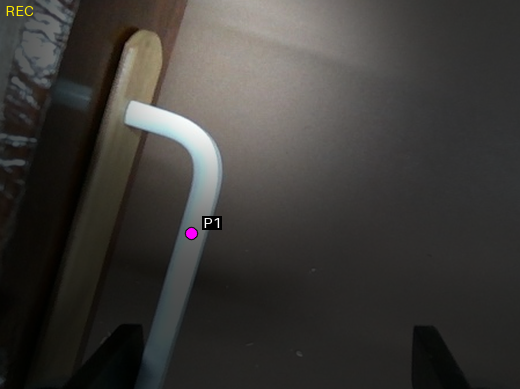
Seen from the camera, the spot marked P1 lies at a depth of 13 cm.
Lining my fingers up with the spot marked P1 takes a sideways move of 2 cm left.
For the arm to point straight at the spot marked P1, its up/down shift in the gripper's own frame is 5 cm up.
